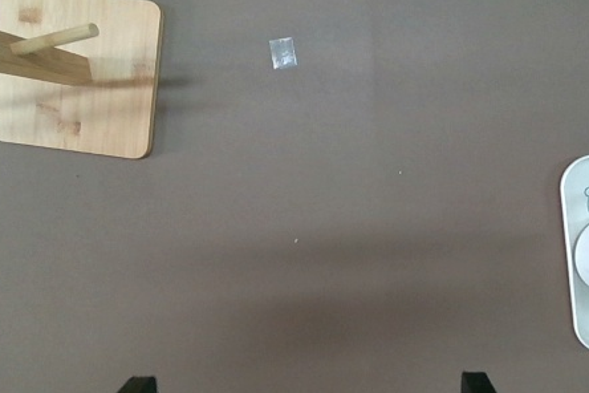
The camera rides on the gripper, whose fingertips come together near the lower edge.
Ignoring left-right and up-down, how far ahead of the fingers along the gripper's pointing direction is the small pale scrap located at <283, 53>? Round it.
Close to 15 in.
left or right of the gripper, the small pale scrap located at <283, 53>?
Left.
